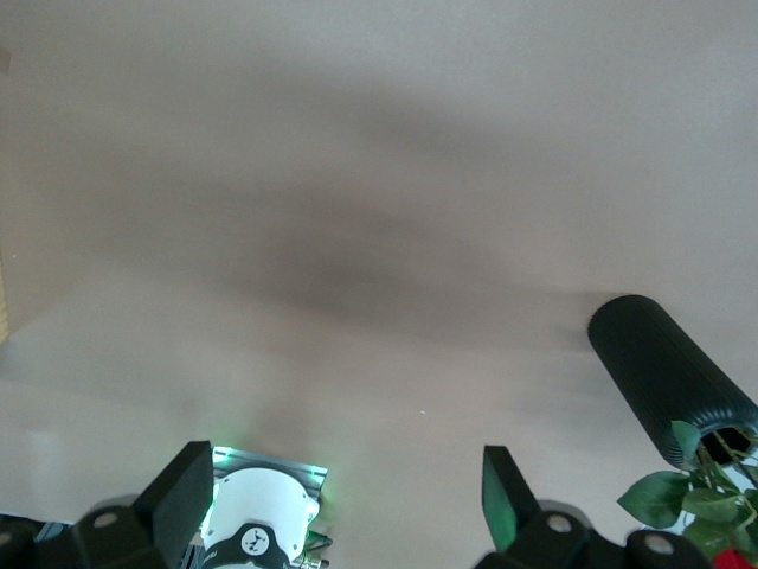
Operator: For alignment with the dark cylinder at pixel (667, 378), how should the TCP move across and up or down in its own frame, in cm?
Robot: 29.2 cm to the right, 6.2 cm down
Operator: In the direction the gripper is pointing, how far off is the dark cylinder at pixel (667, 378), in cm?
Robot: 27.1 cm
